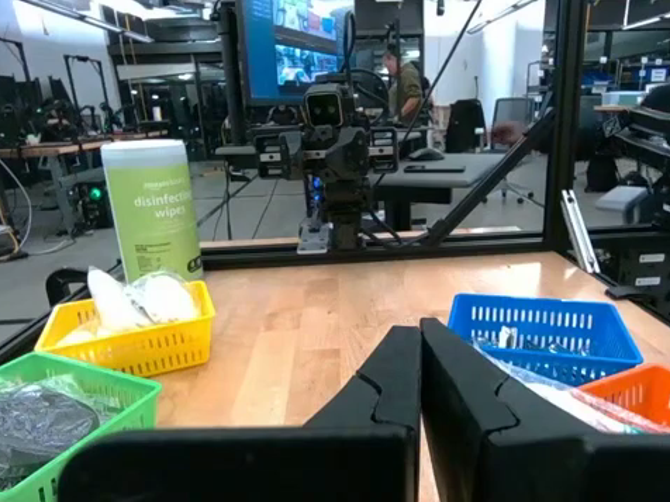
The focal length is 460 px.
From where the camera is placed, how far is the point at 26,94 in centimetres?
415.4

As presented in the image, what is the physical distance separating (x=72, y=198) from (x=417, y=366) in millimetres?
4600

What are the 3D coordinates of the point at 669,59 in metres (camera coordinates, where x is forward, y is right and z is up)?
(4.217, 3.305, 1.899)

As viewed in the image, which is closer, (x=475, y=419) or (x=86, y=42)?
(x=475, y=419)

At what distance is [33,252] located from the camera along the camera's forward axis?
3.688 metres

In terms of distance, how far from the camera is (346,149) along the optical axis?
1.799 feet

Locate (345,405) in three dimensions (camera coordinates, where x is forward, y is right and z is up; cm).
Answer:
(6.5, 0.2, -2.2)

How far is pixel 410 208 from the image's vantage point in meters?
1.239

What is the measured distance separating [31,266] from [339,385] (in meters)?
3.708

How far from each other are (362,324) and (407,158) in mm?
985

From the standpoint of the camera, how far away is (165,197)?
0.648 m

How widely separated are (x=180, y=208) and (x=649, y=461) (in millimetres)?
685

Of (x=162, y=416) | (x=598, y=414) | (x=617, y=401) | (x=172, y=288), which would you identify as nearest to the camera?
(x=598, y=414)

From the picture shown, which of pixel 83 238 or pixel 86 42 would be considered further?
pixel 86 42

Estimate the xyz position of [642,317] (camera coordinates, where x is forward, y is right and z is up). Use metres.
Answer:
(0.514, 0.369, -0.080)

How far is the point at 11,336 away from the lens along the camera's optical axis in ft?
1.805

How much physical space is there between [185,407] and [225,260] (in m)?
0.382

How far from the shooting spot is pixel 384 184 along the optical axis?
116.8 cm

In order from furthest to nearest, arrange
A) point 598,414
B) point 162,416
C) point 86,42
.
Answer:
1. point 86,42
2. point 162,416
3. point 598,414

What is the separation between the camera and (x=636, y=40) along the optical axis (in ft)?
13.920

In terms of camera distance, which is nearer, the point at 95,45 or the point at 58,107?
the point at 58,107

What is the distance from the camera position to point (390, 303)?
0.610 m

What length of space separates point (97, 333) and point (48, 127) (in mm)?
4366
